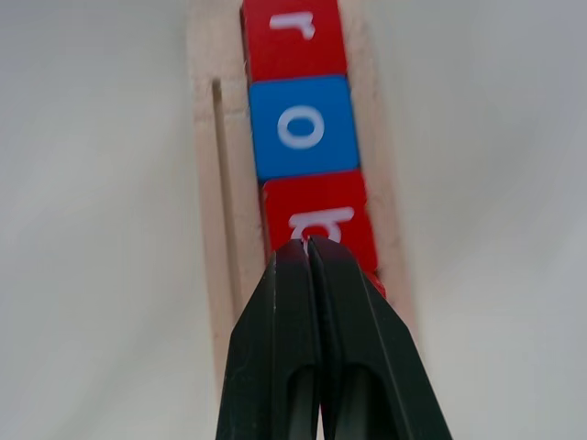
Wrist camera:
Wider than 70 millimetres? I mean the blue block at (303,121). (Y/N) N
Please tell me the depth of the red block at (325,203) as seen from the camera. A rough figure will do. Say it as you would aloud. one hundred seven millimetres
